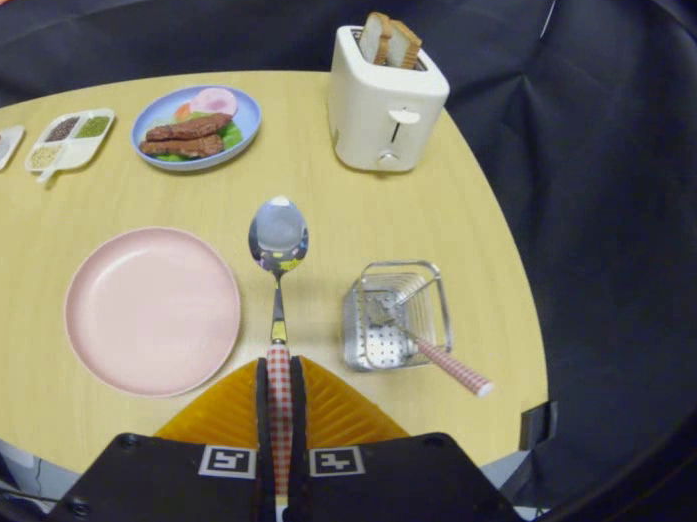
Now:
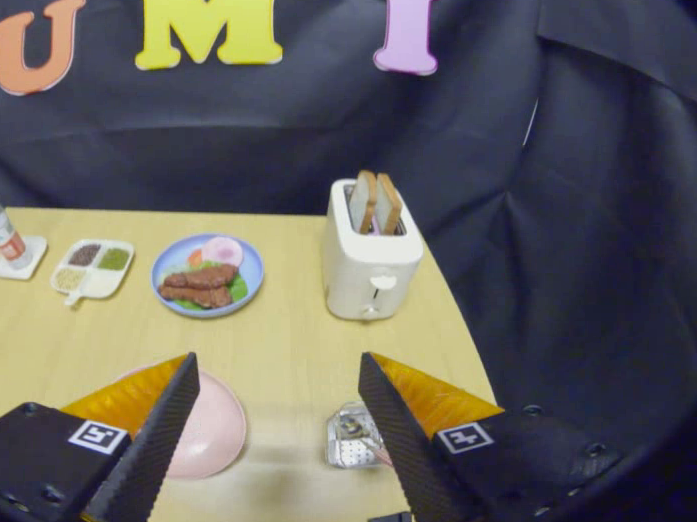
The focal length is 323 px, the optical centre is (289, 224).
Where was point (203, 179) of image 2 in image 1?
[193, 45]
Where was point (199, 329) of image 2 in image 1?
[186, 185]
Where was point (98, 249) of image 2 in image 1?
[76, 121]
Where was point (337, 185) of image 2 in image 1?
[343, 29]
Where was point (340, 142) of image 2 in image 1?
[345, 5]
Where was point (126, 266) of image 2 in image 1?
[105, 130]
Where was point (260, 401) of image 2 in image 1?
[258, 267]
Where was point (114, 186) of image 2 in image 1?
[97, 66]
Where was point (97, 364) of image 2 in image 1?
[70, 242]
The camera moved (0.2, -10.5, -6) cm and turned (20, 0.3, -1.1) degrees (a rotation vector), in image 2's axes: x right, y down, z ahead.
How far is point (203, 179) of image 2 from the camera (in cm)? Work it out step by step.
Same point in image 1: (193, 45)
Lens distortion: too large to triangulate
Depth ≈ 76.2 cm
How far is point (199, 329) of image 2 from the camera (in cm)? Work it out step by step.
Same point in image 1: (186, 185)
Lens distortion: too large to triangulate
Depth ≈ 47.6 cm
